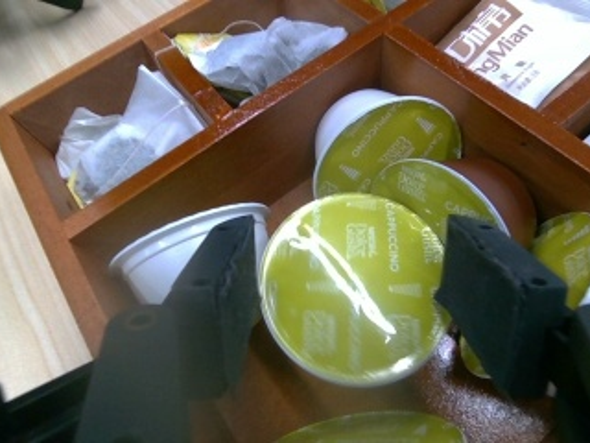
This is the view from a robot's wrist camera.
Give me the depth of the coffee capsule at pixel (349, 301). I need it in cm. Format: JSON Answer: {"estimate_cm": 9.0}
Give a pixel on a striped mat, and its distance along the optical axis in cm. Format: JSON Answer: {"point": null, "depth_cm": null}
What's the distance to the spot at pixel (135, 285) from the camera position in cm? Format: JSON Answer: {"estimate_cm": 11.6}
